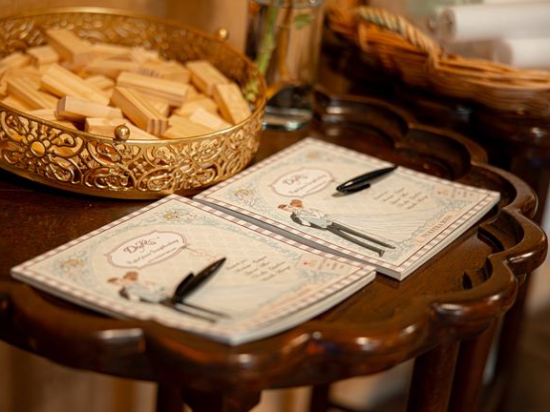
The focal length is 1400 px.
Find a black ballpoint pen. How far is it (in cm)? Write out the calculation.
Pixel: (363, 180)
Opposite edges: (337, 191), (396, 166)
Apparent size = √((396 - 337)² + (191 - 166)²) = 64 px
Real size ≈ 7.0 cm
Distance from the camera = focal length × real size / apparent size = 1400 × 7.0 / 64 = 153.1 cm
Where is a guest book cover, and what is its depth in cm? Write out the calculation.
Pixel: (186, 247)
Opposite edges: (14, 267), (372, 278)
Apparent size = √((372 - 14)² + (278 - 267)²) = 358 px
Real size ≈ 33.8 cm
Distance from the camera = focal length × real size / apparent size = 1400 × 33.8 / 358 = 132.2 cm
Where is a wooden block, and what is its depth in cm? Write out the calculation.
Pixel: (156, 87)
Opposite edges: (117, 77), (186, 95)
Apparent size = √((186 - 117)² + (95 - 77)²) = 71 px
Real size ≈ 7.9 cm
Distance from the camera = focal length × real size / apparent size = 1400 × 7.9 / 71 = 155.8 cm
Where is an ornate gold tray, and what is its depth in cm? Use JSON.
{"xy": [116, 154], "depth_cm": 140.2}
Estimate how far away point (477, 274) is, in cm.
137.8
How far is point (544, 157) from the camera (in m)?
1.715
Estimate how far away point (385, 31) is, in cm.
181.4
